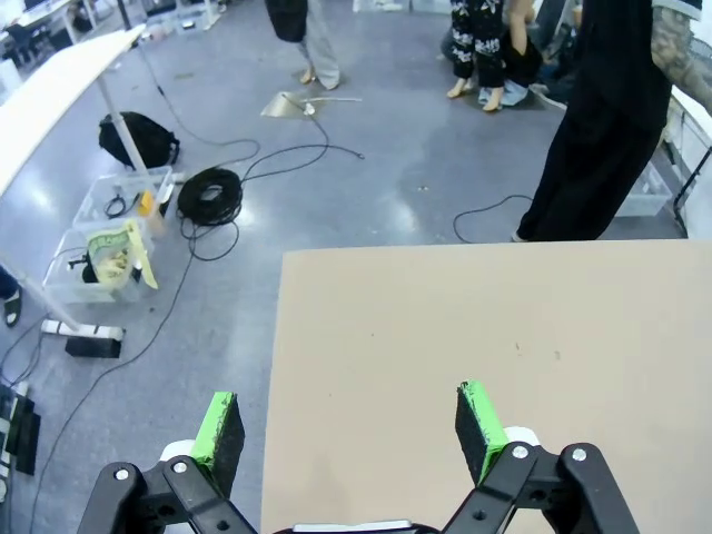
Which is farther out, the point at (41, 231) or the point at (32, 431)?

point at (41, 231)

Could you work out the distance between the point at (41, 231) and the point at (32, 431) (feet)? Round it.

5

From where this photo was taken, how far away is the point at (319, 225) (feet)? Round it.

6

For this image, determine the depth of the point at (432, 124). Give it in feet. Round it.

8

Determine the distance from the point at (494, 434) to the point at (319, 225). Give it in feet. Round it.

6

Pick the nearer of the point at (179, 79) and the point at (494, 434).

point at (494, 434)

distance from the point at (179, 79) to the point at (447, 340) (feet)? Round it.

12

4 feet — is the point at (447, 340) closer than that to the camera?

yes

